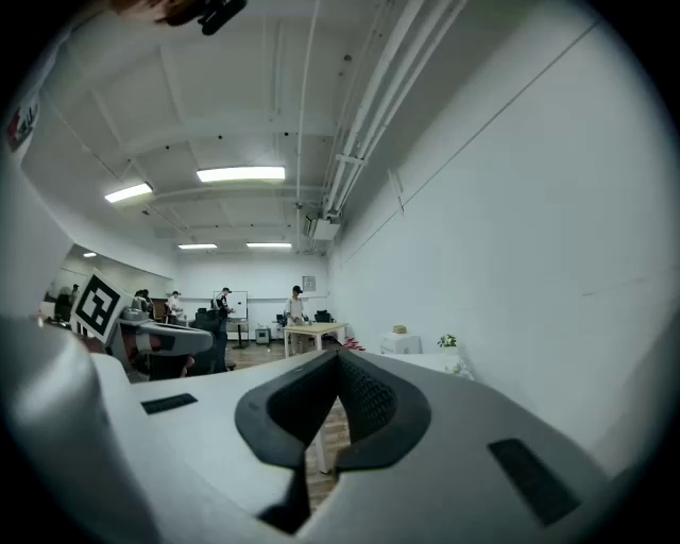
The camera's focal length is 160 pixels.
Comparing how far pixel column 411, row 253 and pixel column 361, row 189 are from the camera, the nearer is pixel column 411, row 253.
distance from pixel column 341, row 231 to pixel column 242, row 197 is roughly 242 cm
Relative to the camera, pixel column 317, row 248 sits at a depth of 557 cm.
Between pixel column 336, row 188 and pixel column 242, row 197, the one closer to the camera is pixel column 336, row 188.
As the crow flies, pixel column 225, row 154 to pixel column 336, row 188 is 209 cm.
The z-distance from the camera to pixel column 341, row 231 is 404 cm.
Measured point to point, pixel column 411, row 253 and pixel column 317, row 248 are 434 cm apart.
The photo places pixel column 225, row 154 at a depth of 208 cm.
